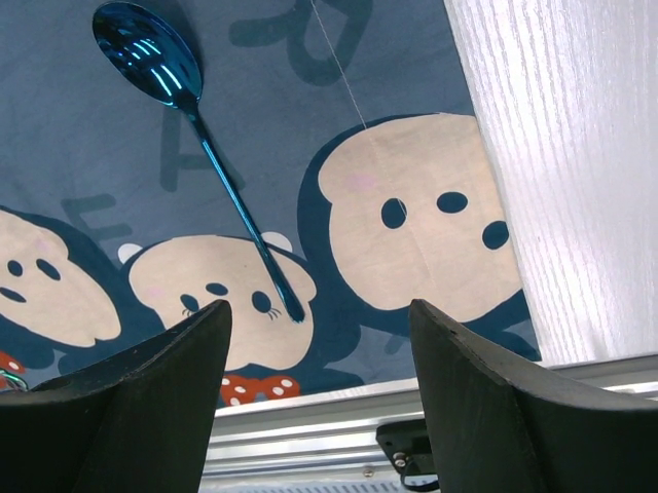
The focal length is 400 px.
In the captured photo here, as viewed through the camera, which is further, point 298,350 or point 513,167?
point 298,350

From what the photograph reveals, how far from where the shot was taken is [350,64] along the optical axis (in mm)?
185

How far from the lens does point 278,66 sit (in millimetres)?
190

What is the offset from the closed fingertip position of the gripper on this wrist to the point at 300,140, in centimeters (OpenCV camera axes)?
(-1.1, -7.7, 6.1)

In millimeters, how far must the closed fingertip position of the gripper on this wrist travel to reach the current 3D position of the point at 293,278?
119

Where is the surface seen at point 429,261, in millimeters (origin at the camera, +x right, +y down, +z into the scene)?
(60, 7, 241)

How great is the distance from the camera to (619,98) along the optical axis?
0.579ft

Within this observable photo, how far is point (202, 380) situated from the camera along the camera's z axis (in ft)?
0.365

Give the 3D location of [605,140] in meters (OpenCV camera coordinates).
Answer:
(0.130, -0.052, 0.187)

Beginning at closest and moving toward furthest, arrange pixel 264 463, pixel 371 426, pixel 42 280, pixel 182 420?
1. pixel 182 420
2. pixel 42 280
3. pixel 371 426
4. pixel 264 463

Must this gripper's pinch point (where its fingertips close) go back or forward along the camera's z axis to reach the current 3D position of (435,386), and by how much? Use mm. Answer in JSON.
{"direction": "back", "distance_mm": 36}

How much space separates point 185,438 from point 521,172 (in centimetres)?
18.9

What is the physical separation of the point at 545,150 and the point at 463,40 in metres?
0.067

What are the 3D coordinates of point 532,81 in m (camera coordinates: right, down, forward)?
(0.091, -0.075, 0.178)

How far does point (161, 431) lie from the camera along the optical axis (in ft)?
0.279

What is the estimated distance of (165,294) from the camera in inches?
11.52

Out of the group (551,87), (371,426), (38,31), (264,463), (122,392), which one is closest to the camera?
(122,392)

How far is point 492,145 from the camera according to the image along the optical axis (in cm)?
19.7

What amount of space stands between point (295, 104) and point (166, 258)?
14.2 cm

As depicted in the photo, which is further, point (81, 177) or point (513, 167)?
point (81, 177)

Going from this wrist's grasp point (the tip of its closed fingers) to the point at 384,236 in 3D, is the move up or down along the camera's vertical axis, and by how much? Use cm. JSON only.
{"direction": "up", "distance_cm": 2.8}

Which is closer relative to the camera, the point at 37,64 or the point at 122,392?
the point at 122,392

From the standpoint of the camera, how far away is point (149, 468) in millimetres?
79

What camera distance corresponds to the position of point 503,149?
197mm

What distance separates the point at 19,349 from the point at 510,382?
1.438 feet

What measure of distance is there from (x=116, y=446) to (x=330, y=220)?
0.590 feet

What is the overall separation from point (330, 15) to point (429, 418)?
0.544 feet
